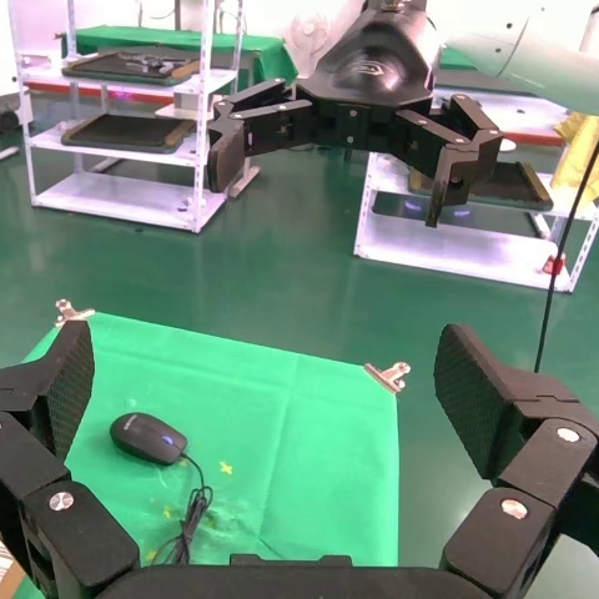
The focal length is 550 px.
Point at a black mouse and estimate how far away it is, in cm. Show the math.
Pixel: (142, 436)
Edges: (115, 421), (179, 454)
Size in the image = √((179 − 115)² + (454 − 421)²) = 72 px
True size ≈ 9.6 cm
Distance from the camera = focal length × true size / size in the image = 550 × 9.6 / 72 = 73.3 cm
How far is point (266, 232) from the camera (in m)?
2.628
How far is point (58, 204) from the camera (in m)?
2.719
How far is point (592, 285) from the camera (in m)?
2.278
